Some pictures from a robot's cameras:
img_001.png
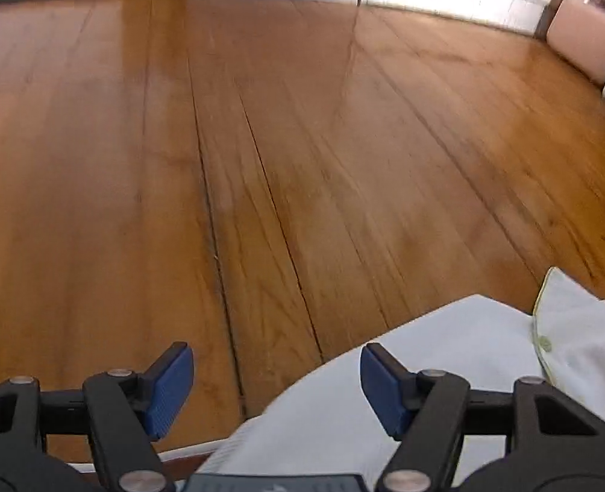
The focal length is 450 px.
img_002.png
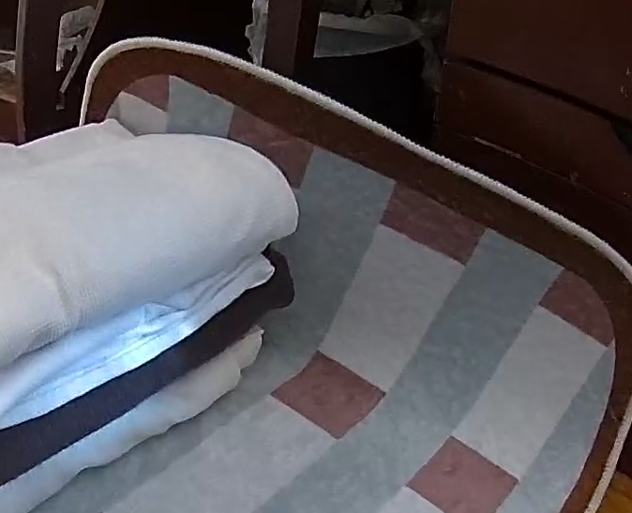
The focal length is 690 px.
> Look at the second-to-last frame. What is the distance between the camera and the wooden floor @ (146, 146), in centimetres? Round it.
47 cm.
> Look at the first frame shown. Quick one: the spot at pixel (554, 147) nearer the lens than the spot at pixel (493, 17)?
Yep.
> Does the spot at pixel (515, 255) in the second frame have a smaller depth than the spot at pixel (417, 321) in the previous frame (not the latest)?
Nope.
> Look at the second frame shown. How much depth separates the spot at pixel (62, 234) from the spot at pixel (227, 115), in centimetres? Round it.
14 cm.
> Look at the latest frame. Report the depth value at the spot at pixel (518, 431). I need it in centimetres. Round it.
49 cm.
